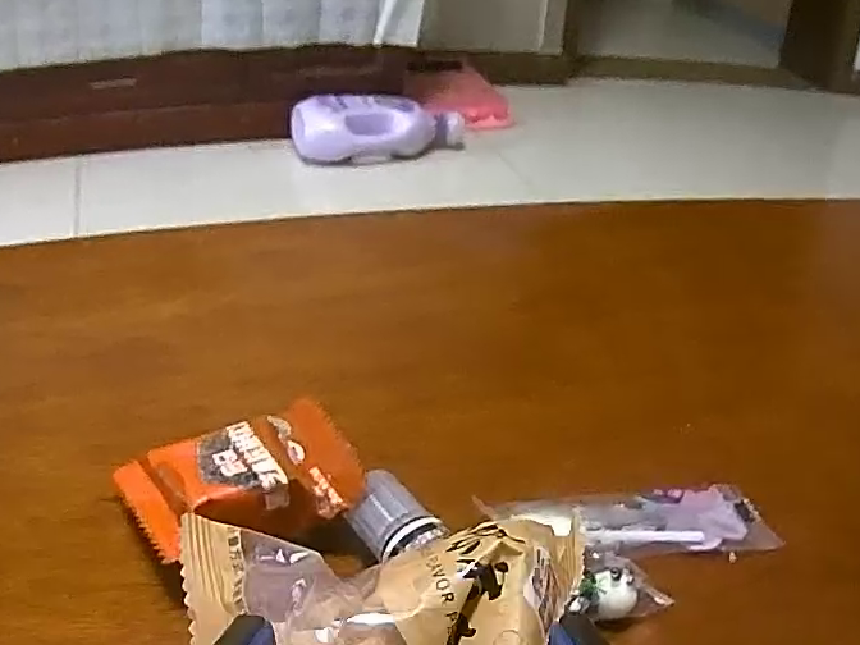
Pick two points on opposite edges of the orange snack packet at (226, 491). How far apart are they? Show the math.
Physical size ~ 7.3 cm
Endpoints: (137, 523), (351, 449)
Apparent size = sqrt((351 - 137)**2 + (523 - 449)**2) = 226 px
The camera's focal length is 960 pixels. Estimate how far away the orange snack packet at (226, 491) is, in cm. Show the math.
Depth = focal length * physical size / apparent size = 960 * 7.3 / 226 = 31.0 cm
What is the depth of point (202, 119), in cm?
184.5
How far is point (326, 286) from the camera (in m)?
0.446
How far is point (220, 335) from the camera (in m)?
0.406
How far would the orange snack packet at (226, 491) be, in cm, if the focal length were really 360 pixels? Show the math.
Depth = focal length * physical size / apparent size = 360 * 7.3 / 226 = 11.6 cm
